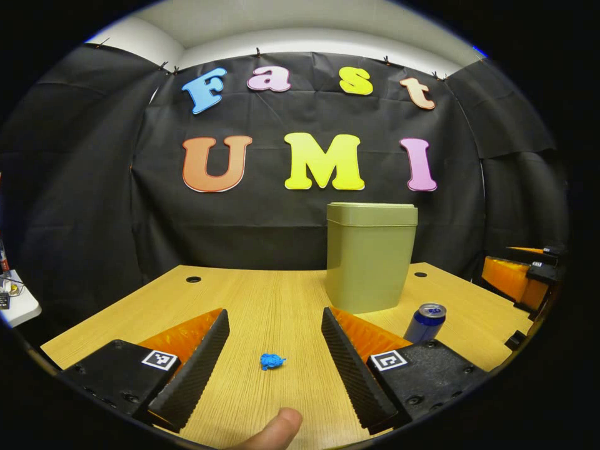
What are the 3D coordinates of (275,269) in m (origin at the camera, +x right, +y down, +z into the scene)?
(-0.091, 0.194, 0.751)

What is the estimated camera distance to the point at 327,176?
78.8 centimetres

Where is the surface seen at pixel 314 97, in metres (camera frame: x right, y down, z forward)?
(0.087, -0.699, 0.785)

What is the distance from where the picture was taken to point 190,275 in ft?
1.902

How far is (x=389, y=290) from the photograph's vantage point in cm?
40.2

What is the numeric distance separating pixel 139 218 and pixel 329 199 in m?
0.812

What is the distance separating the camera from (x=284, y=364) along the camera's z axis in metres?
0.243

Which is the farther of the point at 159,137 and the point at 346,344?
the point at 159,137

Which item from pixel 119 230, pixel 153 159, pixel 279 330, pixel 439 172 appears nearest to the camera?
pixel 279 330

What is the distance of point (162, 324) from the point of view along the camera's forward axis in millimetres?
291

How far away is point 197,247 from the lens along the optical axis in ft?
2.304

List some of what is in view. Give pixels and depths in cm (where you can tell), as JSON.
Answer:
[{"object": "white side table", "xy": [16, 302]}, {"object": "blue pop can", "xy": [425, 321], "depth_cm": 20.7}, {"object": "small blue crumpled paper", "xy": [270, 361], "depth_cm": 23.0}, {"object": "wooden desk", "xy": [264, 299], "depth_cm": 47.2}, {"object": "olive-green bin", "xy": [370, 257], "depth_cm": 38.6}]

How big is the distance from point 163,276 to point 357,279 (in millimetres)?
603

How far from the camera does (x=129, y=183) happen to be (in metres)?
0.631

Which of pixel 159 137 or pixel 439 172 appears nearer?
pixel 159 137

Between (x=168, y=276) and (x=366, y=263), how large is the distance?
1.983ft

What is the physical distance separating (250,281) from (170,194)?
0.518 meters

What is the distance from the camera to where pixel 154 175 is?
66.7 cm
